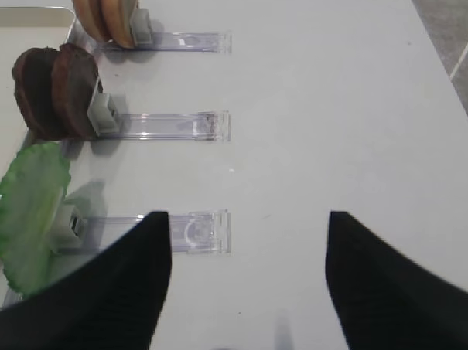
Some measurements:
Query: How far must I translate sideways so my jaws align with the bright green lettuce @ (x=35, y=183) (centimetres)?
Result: Left 15.4 centimetres.
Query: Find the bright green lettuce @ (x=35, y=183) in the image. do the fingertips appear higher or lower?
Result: Lower.
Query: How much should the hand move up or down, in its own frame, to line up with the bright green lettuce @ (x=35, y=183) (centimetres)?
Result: Down 5.0 centimetres.
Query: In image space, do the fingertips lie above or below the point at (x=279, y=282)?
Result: Above.
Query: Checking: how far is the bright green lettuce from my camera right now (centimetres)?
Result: 27.5 centimetres.
